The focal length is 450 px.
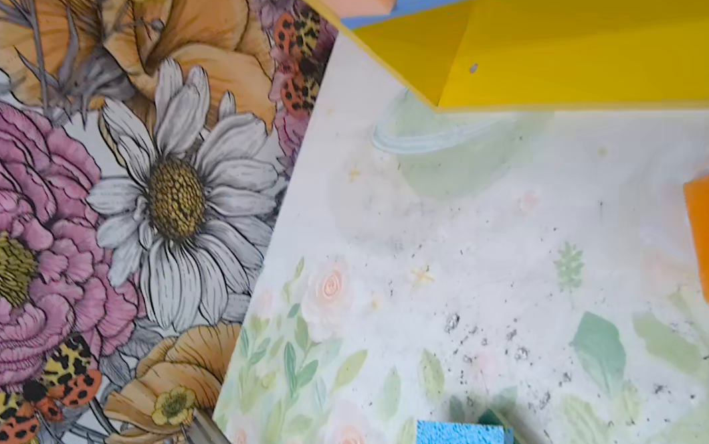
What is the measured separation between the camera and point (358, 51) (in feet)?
2.133

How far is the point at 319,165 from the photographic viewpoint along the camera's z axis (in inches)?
25.02

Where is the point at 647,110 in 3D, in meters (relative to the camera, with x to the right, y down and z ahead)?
(0.206, -0.071, 0.321)

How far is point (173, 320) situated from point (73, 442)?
195mm

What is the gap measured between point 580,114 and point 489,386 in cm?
21.1

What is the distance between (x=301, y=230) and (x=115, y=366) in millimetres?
312

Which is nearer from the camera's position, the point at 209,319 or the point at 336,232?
the point at 336,232

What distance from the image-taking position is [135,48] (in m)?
0.604

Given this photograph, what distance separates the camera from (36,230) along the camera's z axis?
1.822ft

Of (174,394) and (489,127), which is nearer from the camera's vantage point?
(489,127)

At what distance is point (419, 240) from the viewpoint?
0.444 metres

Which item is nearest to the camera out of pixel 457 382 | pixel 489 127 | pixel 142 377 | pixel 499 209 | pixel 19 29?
pixel 457 382

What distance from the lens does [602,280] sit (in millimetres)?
300

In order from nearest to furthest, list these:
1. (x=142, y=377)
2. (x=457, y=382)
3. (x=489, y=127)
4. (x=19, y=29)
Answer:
(x=457, y=382)
(x=489, y=127)
(x=19, y=29)
(x=142, y=377)

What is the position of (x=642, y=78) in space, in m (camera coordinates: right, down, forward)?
(0.201, -0.091, 0.321)

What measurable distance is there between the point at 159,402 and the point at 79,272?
21.0 centimetres

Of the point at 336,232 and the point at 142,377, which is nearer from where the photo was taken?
the point at 336,232

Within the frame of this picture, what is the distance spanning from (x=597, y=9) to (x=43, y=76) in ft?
1.877

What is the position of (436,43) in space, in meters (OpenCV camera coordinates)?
(0.080, -0.157, 0.460)

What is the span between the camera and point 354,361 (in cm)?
45.6

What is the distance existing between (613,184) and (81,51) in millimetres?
585

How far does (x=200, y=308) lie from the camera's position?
0.676 metres

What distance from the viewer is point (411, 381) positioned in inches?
15.42
